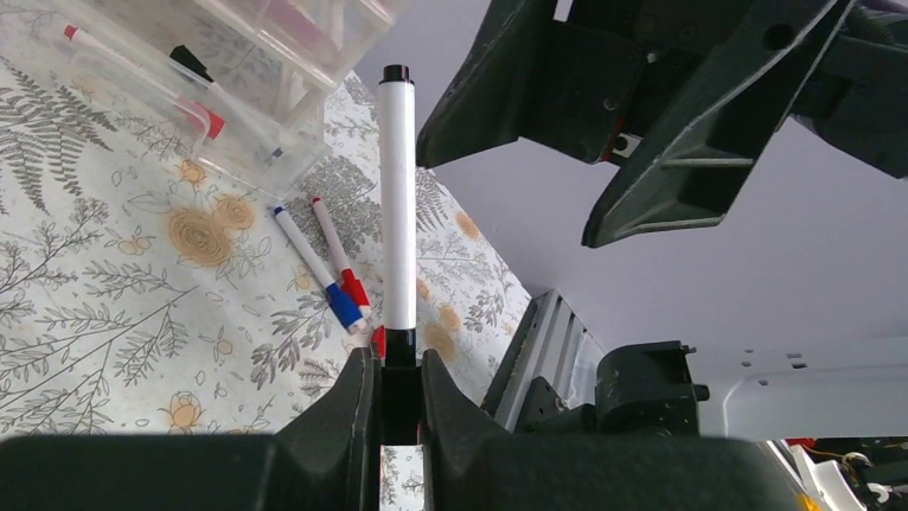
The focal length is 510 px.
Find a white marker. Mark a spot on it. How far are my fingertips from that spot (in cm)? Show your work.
Where the fingertips would meet: at (400, 354), depth ≈ 14.9 cm
White marker: at (396, 89), depth ≈ 13.6 cm
Forward = object depth - fingertip depth = 13.6 - 14.9 = -1.3 cm
Right of the fingertips ≈ -0.1 cm
Down from the fingertips ≈ -7.2 cm
Straight-line distance = √(forward² + right² + down²) = √((-1.3)² + (-0.1)² + (-7.2)²) = 7.3 cm
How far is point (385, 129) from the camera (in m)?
0.138
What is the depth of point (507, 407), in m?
0.477
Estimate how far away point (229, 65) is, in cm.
42.4
